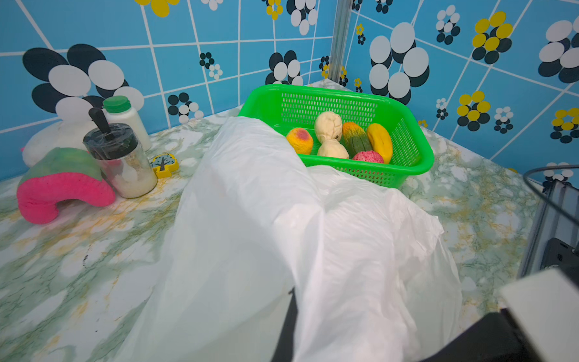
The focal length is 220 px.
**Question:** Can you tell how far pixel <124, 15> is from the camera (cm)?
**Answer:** Close to 43 centimeters.

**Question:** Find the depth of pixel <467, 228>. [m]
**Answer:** 0.39 meters or so.

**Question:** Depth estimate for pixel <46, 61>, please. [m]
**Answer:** Roughly 0.41 meters.

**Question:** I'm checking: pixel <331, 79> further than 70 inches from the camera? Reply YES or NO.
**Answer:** NO

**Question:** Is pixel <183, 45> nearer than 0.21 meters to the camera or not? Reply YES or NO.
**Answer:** NO

